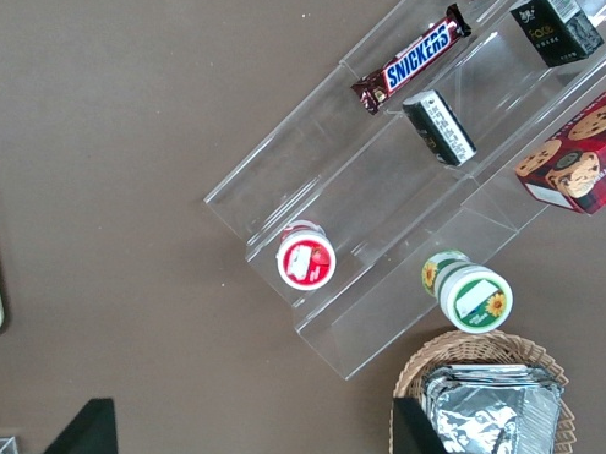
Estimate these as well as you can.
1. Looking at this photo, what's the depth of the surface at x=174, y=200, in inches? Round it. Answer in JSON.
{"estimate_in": 23}
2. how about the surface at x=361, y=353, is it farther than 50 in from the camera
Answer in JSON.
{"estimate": false}
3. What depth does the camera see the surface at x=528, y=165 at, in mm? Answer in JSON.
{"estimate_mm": 444}
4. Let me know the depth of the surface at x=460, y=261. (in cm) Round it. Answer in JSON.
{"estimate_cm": 41}
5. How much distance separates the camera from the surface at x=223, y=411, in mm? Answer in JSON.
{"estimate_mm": 659}
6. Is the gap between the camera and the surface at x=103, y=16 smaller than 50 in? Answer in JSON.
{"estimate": true}
